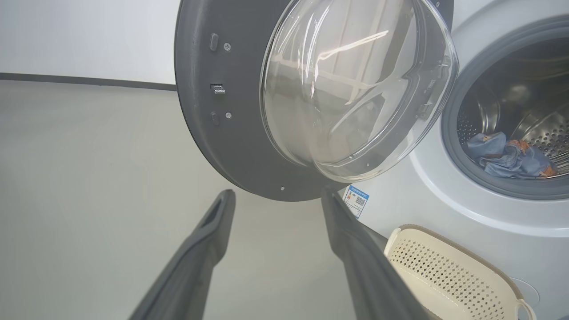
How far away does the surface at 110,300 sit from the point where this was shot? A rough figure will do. 17 inches.
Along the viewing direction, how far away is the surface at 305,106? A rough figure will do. 9 inches.
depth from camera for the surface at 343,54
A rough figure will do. 9 inches.
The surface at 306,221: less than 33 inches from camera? Yep.
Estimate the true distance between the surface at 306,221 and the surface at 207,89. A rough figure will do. 22 inches.
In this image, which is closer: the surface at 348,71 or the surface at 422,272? The surface at 348,71.
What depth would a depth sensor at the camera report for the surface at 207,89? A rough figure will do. 9 inches.
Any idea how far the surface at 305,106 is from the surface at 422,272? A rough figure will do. 23 inches.
